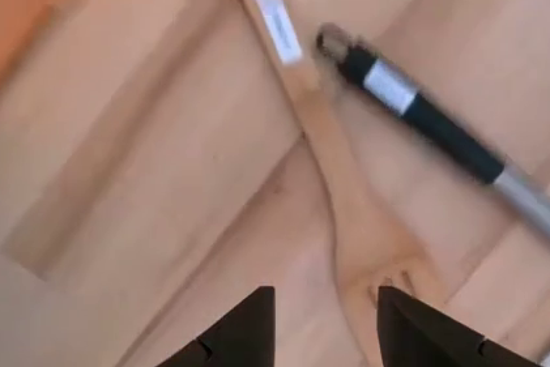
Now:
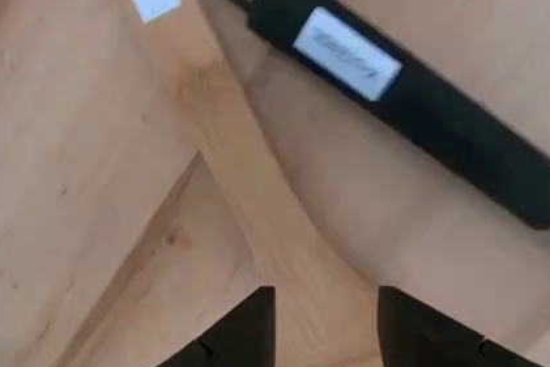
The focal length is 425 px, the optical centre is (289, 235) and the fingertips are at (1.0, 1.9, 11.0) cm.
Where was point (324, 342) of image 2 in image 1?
[370, 253]
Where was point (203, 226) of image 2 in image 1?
[296, 184]
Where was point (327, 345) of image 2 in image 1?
[372, 254]
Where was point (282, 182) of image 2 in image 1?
[352, 158]
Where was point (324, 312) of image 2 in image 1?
[371, 235]
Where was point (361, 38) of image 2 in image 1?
[396, 82]
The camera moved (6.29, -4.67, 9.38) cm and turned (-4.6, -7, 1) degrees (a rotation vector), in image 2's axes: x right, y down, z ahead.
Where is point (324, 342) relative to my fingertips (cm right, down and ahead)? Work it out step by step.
In image 1: (370, 253)
Lens distortion: small
With the camera's turn undone = (370, 253) rotated by (4.6, 7, -1) degrees = (425, 217)
Disparity in y = 217 - 342 = -125 px
Pixels from centre = 217 - 235 = -18 px
Depth = (focal length * move down - pixels from centre * move ahead) / disparity = (425 * (-4.67) - (-18) * 9.38) / (-125) = (-1984.75 - (-168.84)) / (-125) = -1815.91 / (-125) = 14.5 cm
Right of the camera = (x - centre x) * depth / focal length = (324 - 289) * 14.5 / 425 = 1.2 cm
Down from the camera = (y - centre y) * depth / focal length = (342 - 235) * 14.5 / 425 = 3.7 cm
Offset = (right, down, depth) - fingertips = (1.2, 3.7, 14.5) - (1.0, 1.9, 11.0) = (0.2, 1.8, 3.5) cm
Would the fingertips close on that exact spot? no
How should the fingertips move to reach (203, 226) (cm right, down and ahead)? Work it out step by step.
In image 1: (296, 184)
Lens distortion: small
With the camera's turn undone = (296, 184) rotated by (4.6, 7, -1) degrees = (348, 148)
Disparity in x = 348 - 203 = 145 px
Pixels from centre = 348 - 289 = 59 px
Depth = (focal length * move right - pixels from centre * move ahead) / disparity = (425 * 6.29 - 59 * 9.38) / 145 = (2673.25 - 553.42) / 145 = 2119.83 / 145 = 14.6 cm
Right of the camera = (x - centre x) * depth / focal length = (203 - 289) * 14.6 / 425 = -3.0 cm
Down from the camera = (y - centre y) * depth / focal length = (226 - 235) * 14.6 / 425 = -0.3 cm
Offset = (right, down, depth) - fingertips = (-3.0, -0.3, 14.6) - (1.0, 1.9, 11.0) = (-4.0, -2.2, 3.6) cm
Would the fingertips close on that exact spot? no
